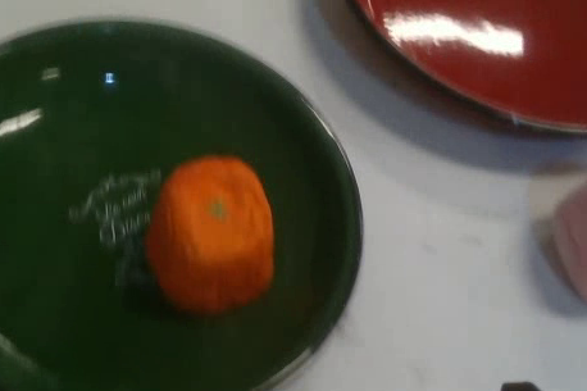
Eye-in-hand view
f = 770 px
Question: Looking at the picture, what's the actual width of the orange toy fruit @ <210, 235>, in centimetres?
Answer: roughly 5.7cm

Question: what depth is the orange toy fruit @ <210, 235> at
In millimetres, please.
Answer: roughly 337mm

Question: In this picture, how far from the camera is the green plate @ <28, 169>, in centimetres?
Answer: roughly 38.1cm

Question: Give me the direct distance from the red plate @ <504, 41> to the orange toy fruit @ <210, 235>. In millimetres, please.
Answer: roughly 262mm

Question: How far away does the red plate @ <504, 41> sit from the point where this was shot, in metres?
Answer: roughly 0.475m

